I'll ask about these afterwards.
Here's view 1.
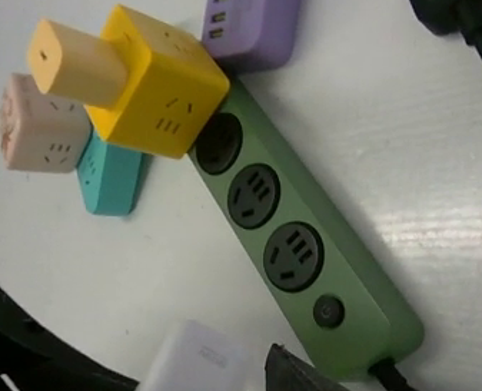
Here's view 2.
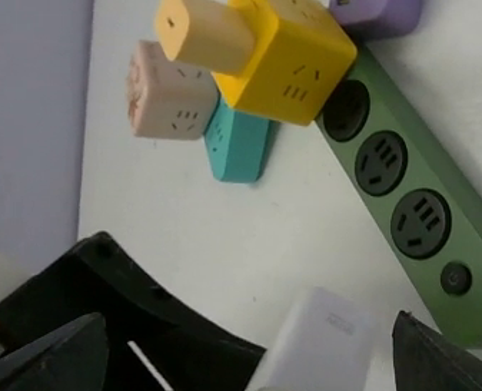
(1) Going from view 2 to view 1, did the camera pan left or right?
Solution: Right.
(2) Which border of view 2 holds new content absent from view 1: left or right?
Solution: Left.
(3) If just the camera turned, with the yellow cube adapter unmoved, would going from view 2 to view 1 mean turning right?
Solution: Yes.
